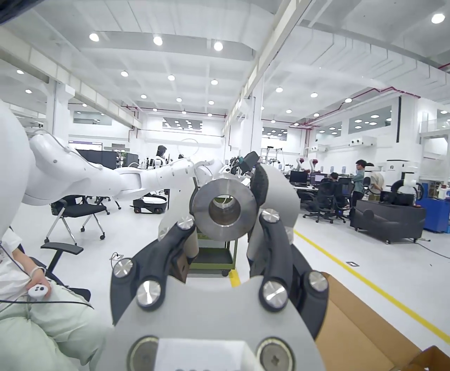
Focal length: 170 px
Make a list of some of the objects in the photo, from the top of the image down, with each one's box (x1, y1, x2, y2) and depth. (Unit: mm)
- computer monitor: [289, 171, 308, 184]; 4269 mm
- computer monitor: [310, 173, 328, 185]; 4079 mm
- black office chair: [334, 177, 354, 223]; 3566 mm
- black office chair: [303, 181, 337, 224]; 3531 mm
- black office chair: [44, 195, 106, 246]; 2053 mm
- green utility cart: [190, 231, 238, 277]; 1789 mm
- black office chair: [18, 242, 91, 302]; 878 mm

